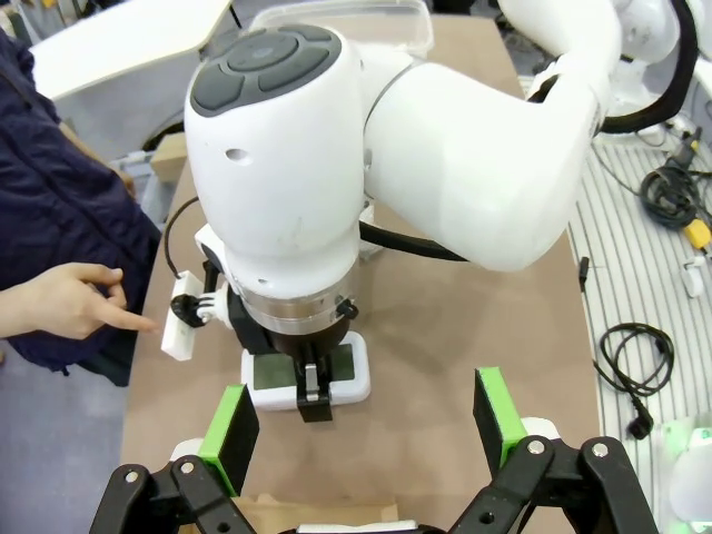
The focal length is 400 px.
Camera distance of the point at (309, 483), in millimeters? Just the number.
403
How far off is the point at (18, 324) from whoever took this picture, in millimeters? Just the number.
323
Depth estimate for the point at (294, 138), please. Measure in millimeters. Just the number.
153
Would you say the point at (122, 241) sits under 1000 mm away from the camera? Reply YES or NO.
YES
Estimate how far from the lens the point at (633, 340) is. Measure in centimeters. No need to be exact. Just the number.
56
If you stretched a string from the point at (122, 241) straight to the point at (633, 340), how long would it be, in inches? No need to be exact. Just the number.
35
